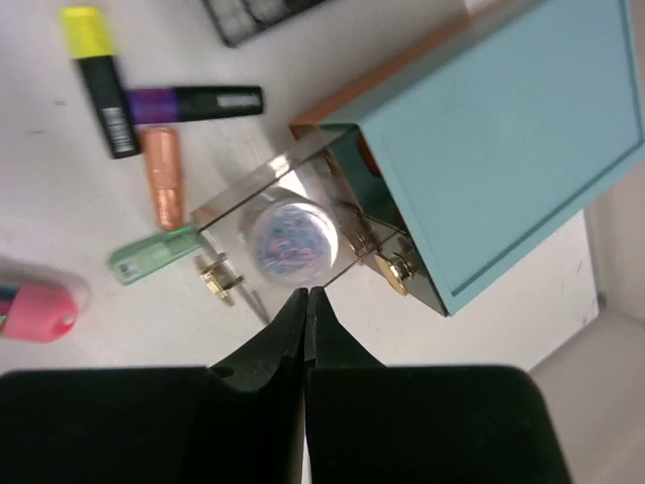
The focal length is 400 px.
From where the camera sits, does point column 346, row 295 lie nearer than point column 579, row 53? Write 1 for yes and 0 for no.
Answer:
0
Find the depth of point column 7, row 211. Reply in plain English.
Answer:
It's about 11.7 inches away.
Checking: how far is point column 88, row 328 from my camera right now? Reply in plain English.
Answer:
Somewhere near 13.4 inches.
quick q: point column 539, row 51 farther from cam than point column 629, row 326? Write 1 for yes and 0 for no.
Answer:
0
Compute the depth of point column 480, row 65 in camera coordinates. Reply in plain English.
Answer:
That's 9.8 inches.
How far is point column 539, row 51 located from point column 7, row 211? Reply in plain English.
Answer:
My estimate is 15.7 inches.
